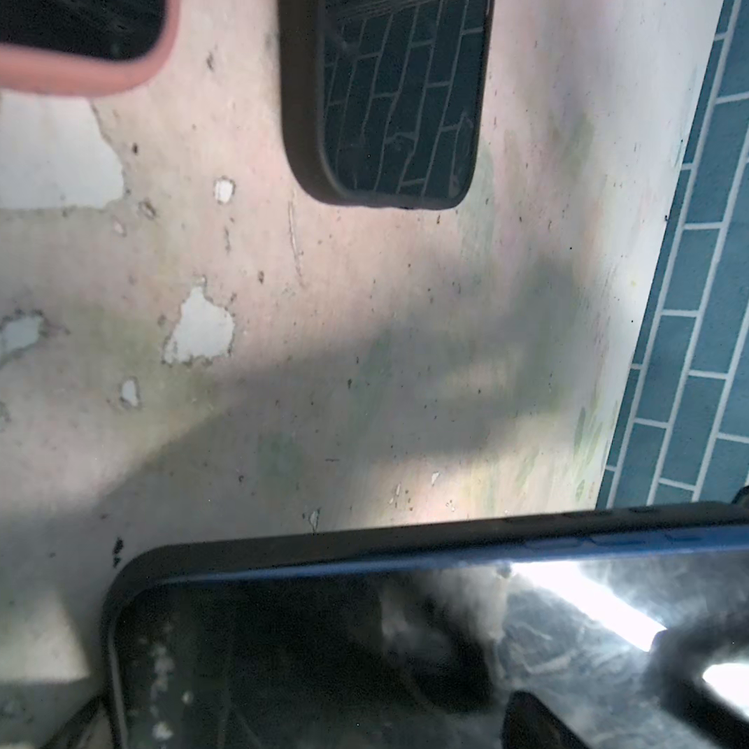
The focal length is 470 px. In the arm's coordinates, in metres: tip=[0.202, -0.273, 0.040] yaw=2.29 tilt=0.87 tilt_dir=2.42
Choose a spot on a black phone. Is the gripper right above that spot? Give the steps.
Black phone: pixel (383, 50)
Spot straight below the gripper: (303, 716)
Gap right in the picture ≈ 0.054 m
Gap up in the picture ≈ 0.120 m
Picture right, in the arm's axes = (cos(yaw), sin(yaw)) = (cos(2.29), sin(2.29)) = (-0.659, 0.752)
Picture up, in the arm's axes = (-sin(yaw), cos(yaw)) = (-0.752, -0.659)
Move = gap right * picture right + gap up * picture up = 0.054 * (-0.659, 0.752) + 0.120 * (-0.752, -0.659) = (-0.126, -0.038) m
Goal = tip + move = (0.202, -0.273) + (-0.126, -0.038) = (0.076, -0.311) m
Length of the move = sqrt((-0.126)^2 + (-0.038)^2) = 0.132 m
Lined up (within 0.02 m)? 0.132 >= 0.02, so no
